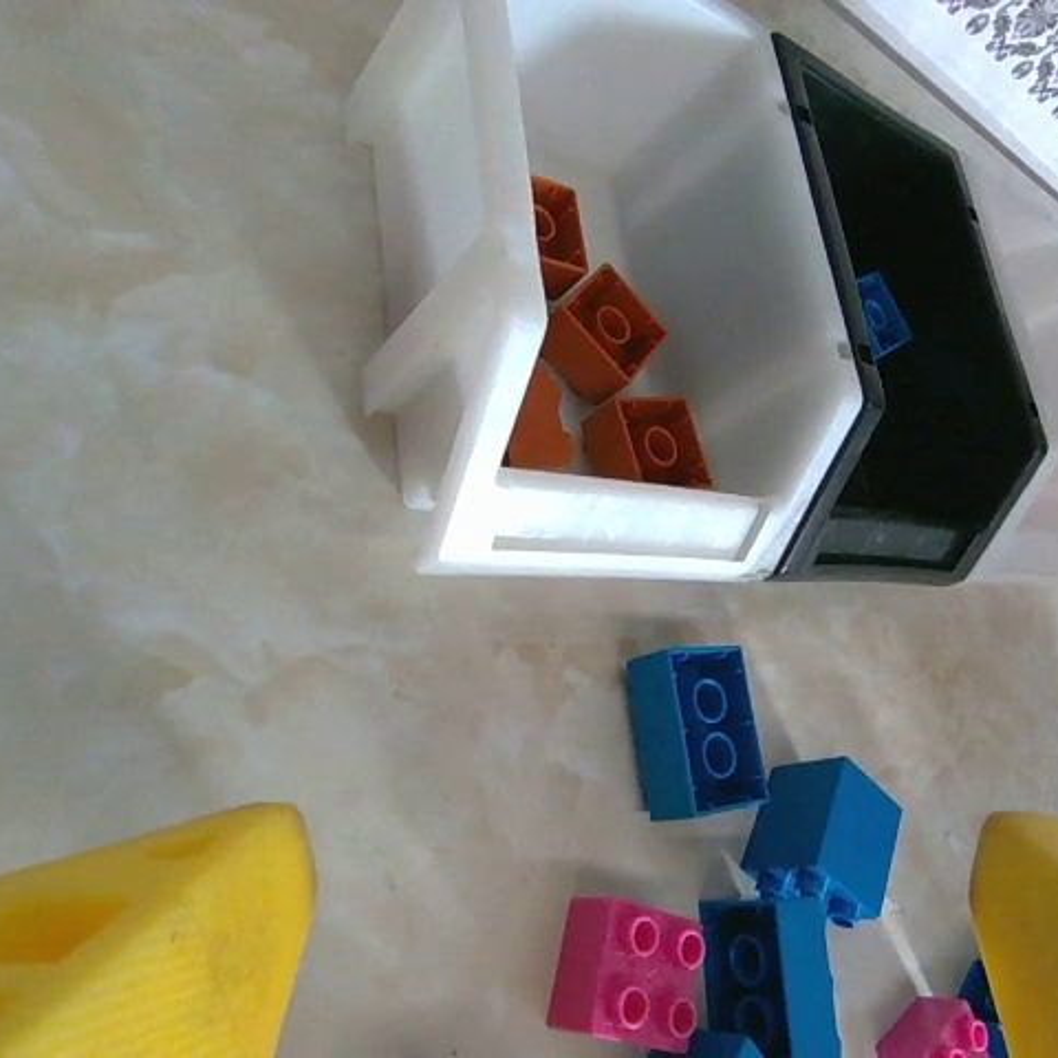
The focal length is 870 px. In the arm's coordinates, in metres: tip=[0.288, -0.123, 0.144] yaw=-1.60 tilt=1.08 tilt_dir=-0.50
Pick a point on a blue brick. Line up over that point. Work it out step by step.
Blue brick: at (765, 946)
Where the gripper would land: (241, 898)
Offset right in the image ≈ 0.135 m
Offset up in the image ≈ -0.007 m
Image right, in the arm's axes = (cos(yaw), sin(yaw)) = (cos(-1.60), sin(-1.60)) = (-0.029, -1.000)
Image up, in the arm's axes = (-sin(yaw), cos(yaw)) = (1.000, -0.029)
Move = offset right × image right + offset up × image up = 0.135 × (-0.029, -1.000) + (-0.007) × (1.000, -0.029) = (-0.011, -0.135) m
Target = tip + move = (0.288, -0.123) + (-0.011, -0.135) = (0.277, -0.258) m
Distance to move = √((-0.011)² + (-0.135)²) = 0.135 m
Already lined up (within 0.02 m)? 0.135 ≥ 0.02, so no
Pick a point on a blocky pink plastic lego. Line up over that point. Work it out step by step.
Blocky pink plastic lego: at (633, 957)
Where the gripper would land: (241, 898)
Offset right in the image ≈ 0.088 m
Offset up in the image ≈ -0.010 m
Image right, in the arm's axes = (cos(yaw), sin(yaw)) = (cos(-1.60), sin(-1.60)) = (-0.029, -1.000)
Image up, in the arm's axes = (-sin(yaw), cos(yaw)) = (1.000, -0.029)
Move = offset right × image right + offset up × image up = 0.088 × (-0.029, -1.000) + (-0.010) × (1.000, -0.029) = (-0.013, -0.088) m
Target = tip + move = (0.288, -0.123) + (-0.013, -0.088) = (0.275, -0.211) m
Distance to move = √((-0.013)² + (-0.088)²) = 0.089 m
Already lined up (within 0.02 m)? 0.089 ≥ 0.02, so no
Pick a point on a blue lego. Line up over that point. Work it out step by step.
Blue lego: at (691, 704)
Where the gripper would land: (241, 898)
Offset right in the image ≈ 0.108 m
Offset up in the image ≈ 0.057 m
Image right, in the arm's axes = (cos(yaw), sin(yaw)) = (cos(-1.60), sin(-1.60)) = (-0.029, -1.000)
Image up, in the arm's axes = (-sin(yaw), cos(yaw)) = (1.000, -0.029)
Move = offset right × image right + offset up × image up = 0.108 × (-0.029, -1.000) + 0.057 × (1.000, -0.029) = (0.054, -0.110) m
Target = tip + move = (0.288, -0.123) + (0.054, -0.110) = (0.342, -0.233) m
Distance to move = √(0.054² + (-0.110)²) = 0.123 m
Already lined up (within 0.02 m)? 0.123 ≥ 0.02, so no
